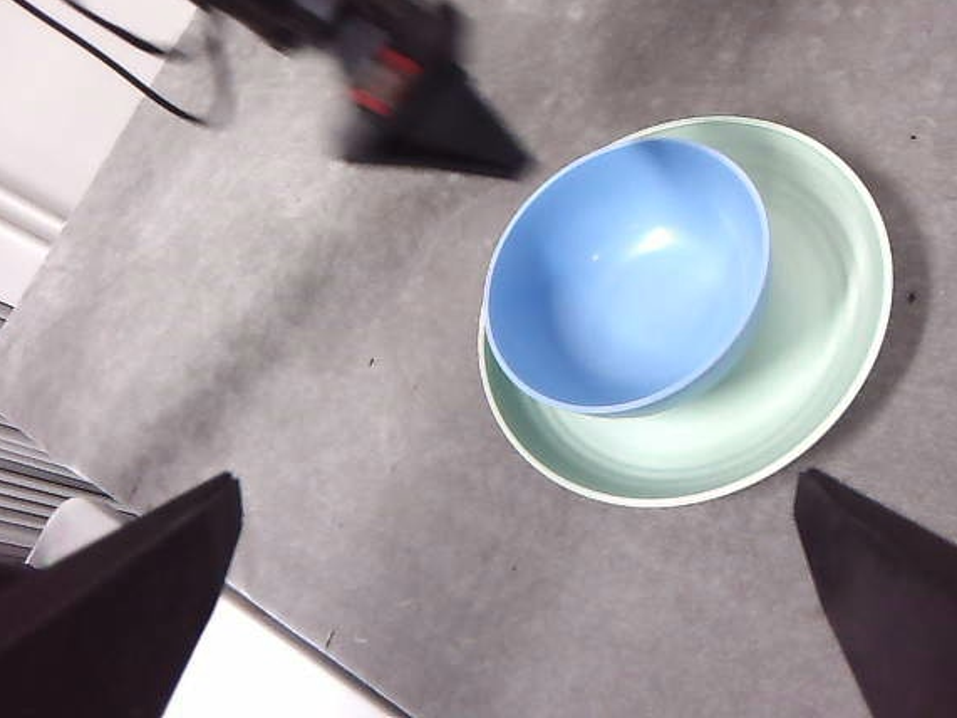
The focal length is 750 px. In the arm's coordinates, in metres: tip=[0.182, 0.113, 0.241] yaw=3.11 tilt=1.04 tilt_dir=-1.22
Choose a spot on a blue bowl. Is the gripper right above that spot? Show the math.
Blue bowl: at (625, 282)
Where the gripper would land: (834, 665)
Gap right in the image ≈ -0.061 m
Gap up in the image ≈ 0.182 m
Image right, in the arm's axes = (cos(yaw), sin(yaw)) = (cos(3.11), sin(3.11)) = (-1.000, 0.032)
Image up, in the arm's axes = (-sin(yaw), cos(yaw)) = (-0.032, -1.000)
Move = gap right × image right + gap up × image up = -0.061 × (-1.000, 0.032) + 0.182 × (-0.032, -1.000) = (0.055, -0.184) m
Goal = tip + move = (0.182, 0.113) + (0.055, -0.184) = (0.237, -0.071) m
Length of the move = √(0.055² + (-0.184)²) = 0.192 m
Lined up (within 0.02 m)? 0.192 ≥ 0.02, so no
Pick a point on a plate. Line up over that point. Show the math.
Plate: at (699, 450)
Where the gripper would land: (834, 665)
Gap right in the image ≈ -0.037 m
Gap up in the image ≈ 0.087 m
Image right, in the arm's axes = (cos(yaw), sin(yaw)) = (cos(3.11), sin(3.11)) = (-1.000, 0.032)
Image up, in the arm's axes = (-sin(yaw), cos(yaw)) = (-0.032, -1.000)
Move = gap right × image right + gap up × image up = -0.037 × (-1.000, 0.032) + 0.087 × (-0.032, -1.000) = (0.034, -0.088) m
Goal = tip + move = (0.182, 0.113) + (0.034, -0.088) = (0.216, 0.025) m
Length of the move = √(0.034² + (-0.088)²) = 0.094 m
Lined up to begin with (within 0.02 m)? 0.094 ≥ 0.02, so no
